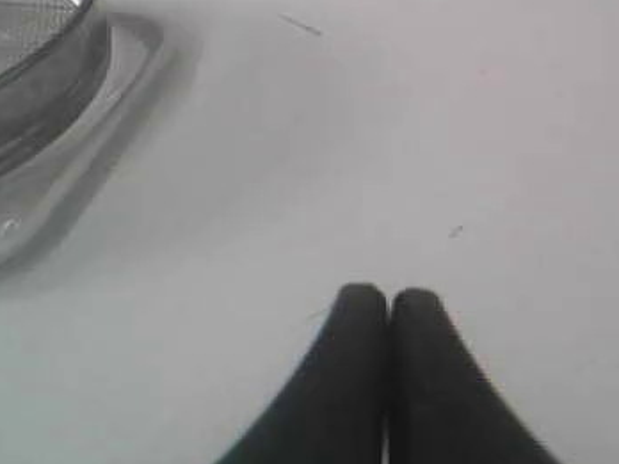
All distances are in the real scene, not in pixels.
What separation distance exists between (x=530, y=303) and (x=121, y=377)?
0.474ft

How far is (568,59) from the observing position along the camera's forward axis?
0.420 metres

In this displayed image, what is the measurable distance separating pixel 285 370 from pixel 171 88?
0.189m

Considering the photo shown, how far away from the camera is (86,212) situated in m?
0.382

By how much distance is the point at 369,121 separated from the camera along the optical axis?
1.318ft

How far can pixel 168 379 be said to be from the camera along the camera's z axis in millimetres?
313

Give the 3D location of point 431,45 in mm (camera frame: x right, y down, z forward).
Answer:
(62, -96, 442)

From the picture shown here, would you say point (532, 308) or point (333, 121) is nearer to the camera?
point (532, 308)

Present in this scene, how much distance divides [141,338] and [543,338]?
0.142 m

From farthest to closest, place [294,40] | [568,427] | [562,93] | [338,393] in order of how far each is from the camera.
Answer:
[294,40], [562,93], [568,427], [338,393]

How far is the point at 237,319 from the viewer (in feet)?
1.078

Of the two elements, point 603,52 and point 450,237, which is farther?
point 603,52

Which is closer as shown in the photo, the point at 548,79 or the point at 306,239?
the point at 306,239

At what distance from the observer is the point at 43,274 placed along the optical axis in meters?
0.359

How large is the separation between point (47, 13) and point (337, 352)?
0.437 meters

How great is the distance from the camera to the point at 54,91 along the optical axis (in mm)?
390

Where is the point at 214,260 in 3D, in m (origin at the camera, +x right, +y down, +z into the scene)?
(-0.037, 0.011, 0.352)

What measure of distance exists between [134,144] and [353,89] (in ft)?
0.347

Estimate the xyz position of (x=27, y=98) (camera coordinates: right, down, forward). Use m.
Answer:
(-0.118, -0.057, 0.378)

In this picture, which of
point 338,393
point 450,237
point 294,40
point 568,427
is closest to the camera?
point 338,393

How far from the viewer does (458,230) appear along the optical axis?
0.345m

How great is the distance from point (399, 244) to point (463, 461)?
0.878 ft

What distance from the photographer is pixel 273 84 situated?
434 millimetres
